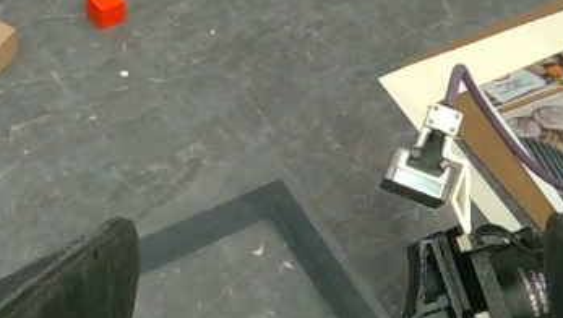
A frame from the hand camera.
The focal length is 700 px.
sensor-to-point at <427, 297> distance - 40.4 cm
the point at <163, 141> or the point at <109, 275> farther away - The point at <163, 141>
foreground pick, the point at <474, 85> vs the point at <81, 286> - The point at <81, 286>
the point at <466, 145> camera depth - 65.7 cm
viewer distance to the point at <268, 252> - 55.5 cm
